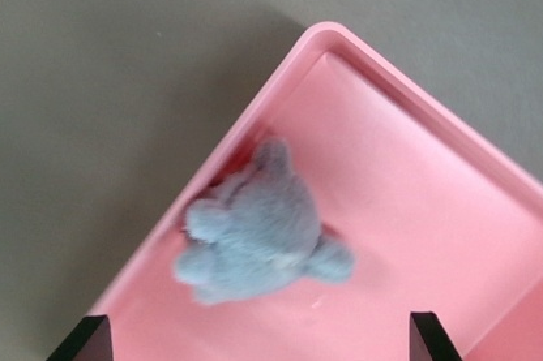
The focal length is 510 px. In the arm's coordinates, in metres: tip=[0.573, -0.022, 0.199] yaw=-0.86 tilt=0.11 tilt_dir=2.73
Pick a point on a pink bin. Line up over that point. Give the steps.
Pink bin: pixel (435, 256)
Going straight down, the gripper lands at: (298, 196)
Error right in the image ≈ 0.092 m
Error up in the image ≈ -0.056 m
Image right, in the arm's axes = (cos(yaw), sin(yaw)) = (cos(-0.86), sin(-0.86)) = (0.652, -0.758)
Image up, in the arm's axes = (-sin(yaw), cos(yaw)) = (0.758, 0.652)
Move = error right · image right + error up · image up = 0.092 · (0.652, -0.758) + (-0.056) · (0.758, 0.652) = (0.018, -0.106) m
Target = tip + move = (0.573, -0.022) + (0.018, -0.106) = (0.591, -0.128) m
Length of the move = √(0.018² + (-0.106)²) = 0.108 m
Lined up already (within 0.02 m)? 0.108 ≥ 0.02, so no
